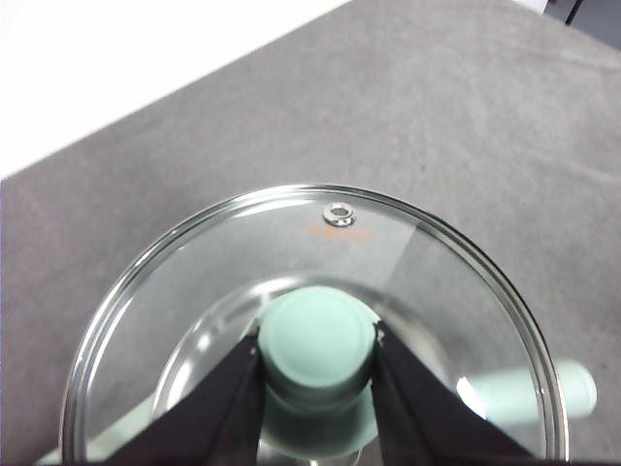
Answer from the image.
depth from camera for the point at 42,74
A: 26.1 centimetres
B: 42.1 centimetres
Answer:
B
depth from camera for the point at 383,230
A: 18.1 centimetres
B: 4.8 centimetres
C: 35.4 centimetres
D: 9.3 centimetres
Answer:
A
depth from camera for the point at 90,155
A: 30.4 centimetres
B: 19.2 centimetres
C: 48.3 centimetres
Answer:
C
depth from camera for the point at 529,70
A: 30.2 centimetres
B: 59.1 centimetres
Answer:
B
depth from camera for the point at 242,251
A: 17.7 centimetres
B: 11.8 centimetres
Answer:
A
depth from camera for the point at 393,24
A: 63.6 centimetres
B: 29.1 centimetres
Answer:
A
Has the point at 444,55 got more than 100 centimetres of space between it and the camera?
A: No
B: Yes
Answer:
A
